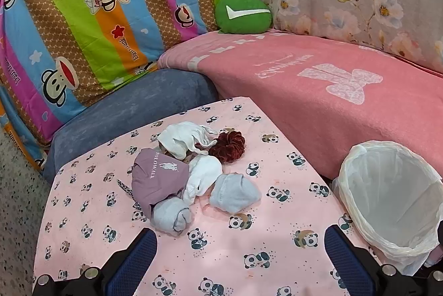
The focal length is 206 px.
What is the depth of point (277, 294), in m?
0.22
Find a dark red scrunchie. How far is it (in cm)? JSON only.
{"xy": [227, 146], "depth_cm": 37.3}
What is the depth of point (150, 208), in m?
0.28
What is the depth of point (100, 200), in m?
0.36
